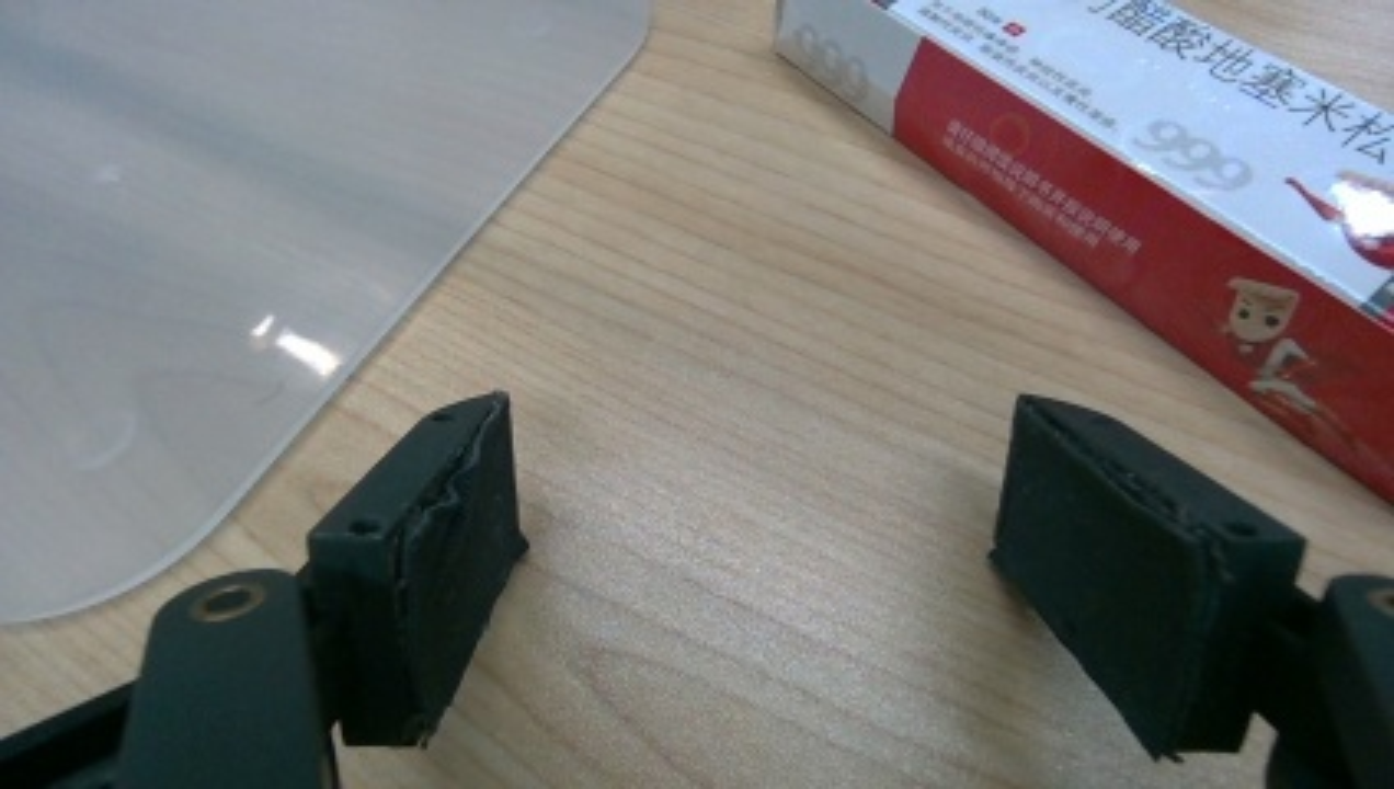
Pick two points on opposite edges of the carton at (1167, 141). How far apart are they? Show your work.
Physical size ≈ 4.6 cm
Edge pixels: (1073, 268), (1240, 44)
Size in the image = sqrt((1240 - 1073)^2 + (268 - 44)^2) = 279 px
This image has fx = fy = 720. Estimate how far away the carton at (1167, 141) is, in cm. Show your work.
Depth = focal length * physical size / size in the image = 720 * 4.6 / 279 = 11.9 cm
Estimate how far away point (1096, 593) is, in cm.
7.4
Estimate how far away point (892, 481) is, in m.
0.11
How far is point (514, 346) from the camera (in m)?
0.12
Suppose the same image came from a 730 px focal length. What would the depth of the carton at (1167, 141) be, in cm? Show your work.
Depth = focal length * physical size / size in the image = 730 * 4.6 / 279 = 12.0 cm
